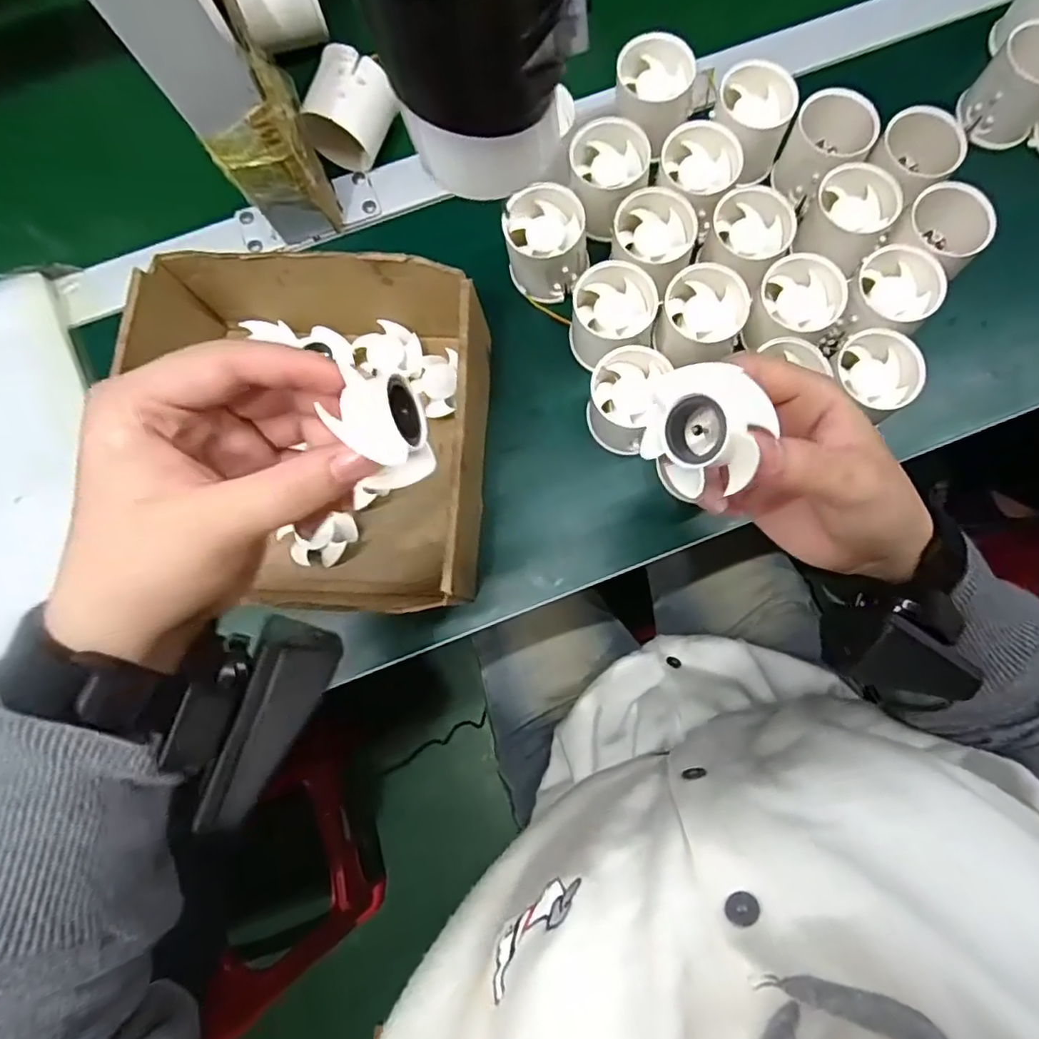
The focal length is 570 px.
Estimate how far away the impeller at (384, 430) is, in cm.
17.9
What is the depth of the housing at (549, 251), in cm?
37.9
